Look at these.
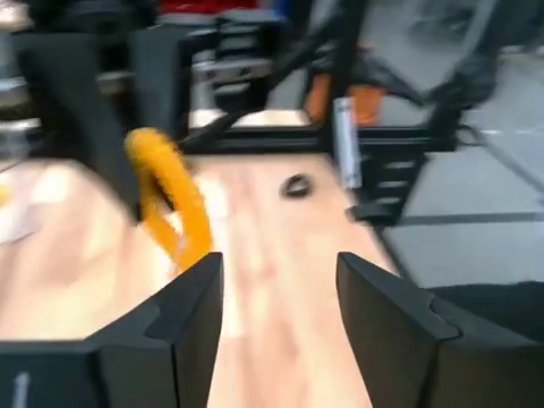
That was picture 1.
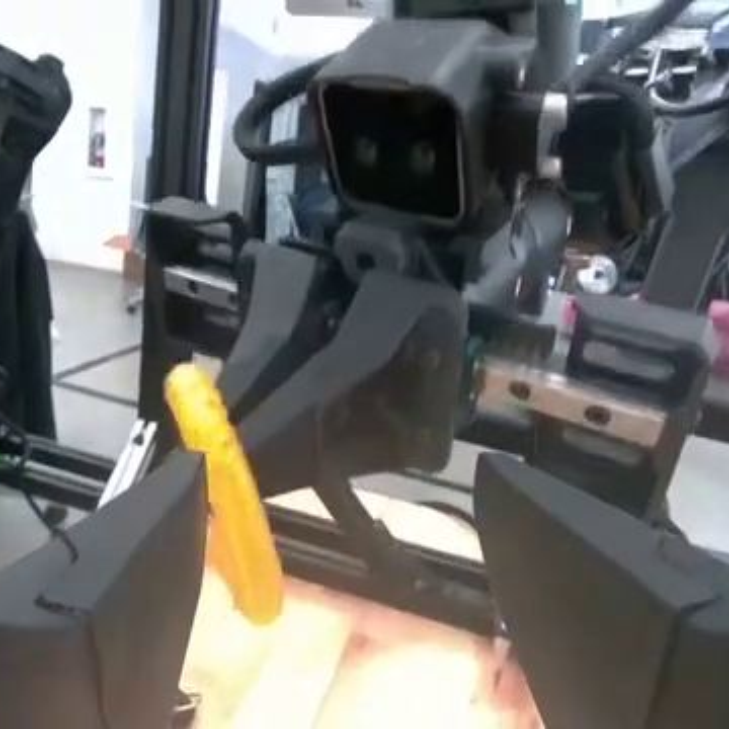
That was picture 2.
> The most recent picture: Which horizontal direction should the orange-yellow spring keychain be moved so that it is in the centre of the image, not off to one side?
Right.
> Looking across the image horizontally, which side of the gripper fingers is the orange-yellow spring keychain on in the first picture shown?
Left.
